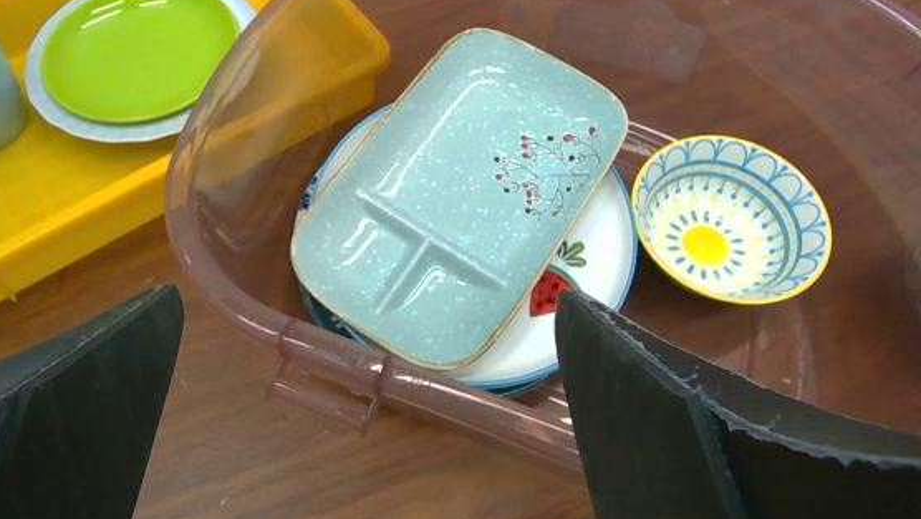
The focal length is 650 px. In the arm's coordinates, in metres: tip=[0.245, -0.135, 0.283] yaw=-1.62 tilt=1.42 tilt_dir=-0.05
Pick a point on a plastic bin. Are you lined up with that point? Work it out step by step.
Plastic bin: at (716, 35)
Going straight down, the gripper lands at: (392, 493)
Gap right in the picture ~ 0.220 m
Gap up in the picture ~ 0.267 m
Picture right, in the arm's axes = (cos(yaw), sin(yaw)) = (cos(-1.62), sin(-1.62)) = (-0.049, -0.999)
Picture up, in the arm's axes = (-sin(yaw), cos(yaw)) = (0.999, -0.049)
Move = gap right * picture right + gap up * picture up = 0.220 * (-0.049, -0.999) + 0.267 * (0.999, -0.049) = (0.256, -0.233) m
New position = tip + move = (0.245, -0.135) + (0.256, -0.233) = (0.501, -0.368) m
Distance to move = sqrt(0.256**2 + (-0.233)**2) = 0.346 m
Lined up (within 0.02 m)? 0.346 >= 0.02, so no
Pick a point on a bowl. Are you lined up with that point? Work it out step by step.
Bowl: at (734, 226)
Going straight down, the gripper lands at: (392, 493)
Gap right in the picture ~ 0.240 m
Gap up in the picture ~ 0.168 m
Picture right, in the arm's axes = (cos(yaw), sin(yaw)) = (cos(-1.62), sin(-1.62)) = (-0.049, -0.999)
Picture up, in the arm's axes = (-sin(yaw), cos(yaw)) = (0.999, -0.049)
Move = gap right * picture right + gap up * picture up = 0.240 * (-0.049, -0.999) + 0.168 * (0.999, -0.049) = (0.156, -0.248) m
New position = tip + move = (0.245, -0.135) + (0.156, -0.248) = (0.401, -0.383) m
Distance to move = sqrt(0.156**2 + (-0.248)**2) = 0.293 m
Lined up (within 0.02 m)? 0.293 >= 0.02, so no
